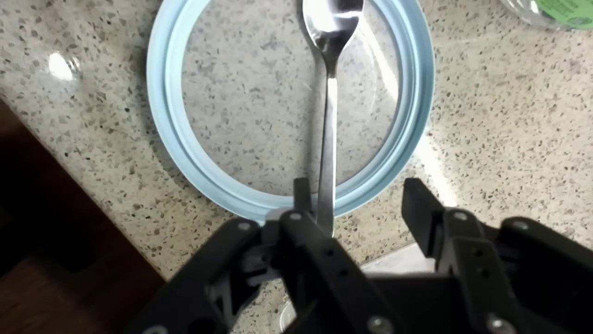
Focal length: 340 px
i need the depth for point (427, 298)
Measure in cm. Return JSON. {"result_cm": 8.8}
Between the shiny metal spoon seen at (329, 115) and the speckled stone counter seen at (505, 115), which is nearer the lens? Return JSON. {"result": "shiny metal spoon"}
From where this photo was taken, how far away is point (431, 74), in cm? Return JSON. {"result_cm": 23.7}
